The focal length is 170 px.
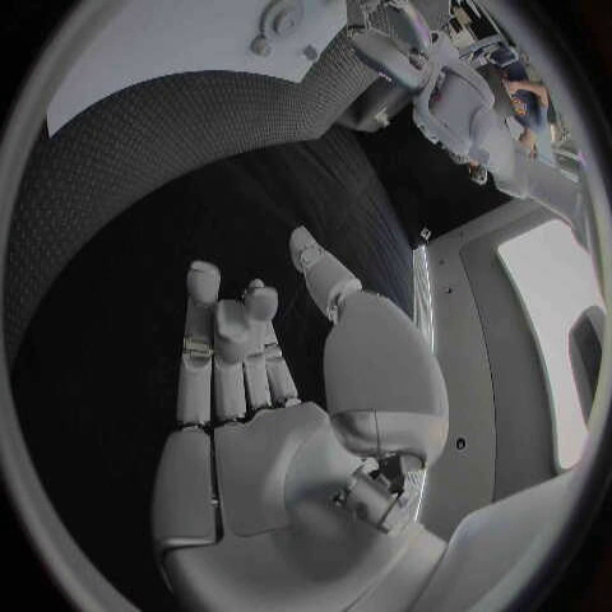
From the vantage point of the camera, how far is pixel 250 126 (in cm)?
27.8

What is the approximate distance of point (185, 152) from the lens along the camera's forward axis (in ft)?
0.66

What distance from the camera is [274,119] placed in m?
0.31

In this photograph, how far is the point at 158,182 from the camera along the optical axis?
0.645ft

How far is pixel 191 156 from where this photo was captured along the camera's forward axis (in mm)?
219

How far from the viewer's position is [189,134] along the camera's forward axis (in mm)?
177

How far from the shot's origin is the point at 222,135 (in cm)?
24.0

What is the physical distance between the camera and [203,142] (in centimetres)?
21.5

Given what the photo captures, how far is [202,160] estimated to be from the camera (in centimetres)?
25.0
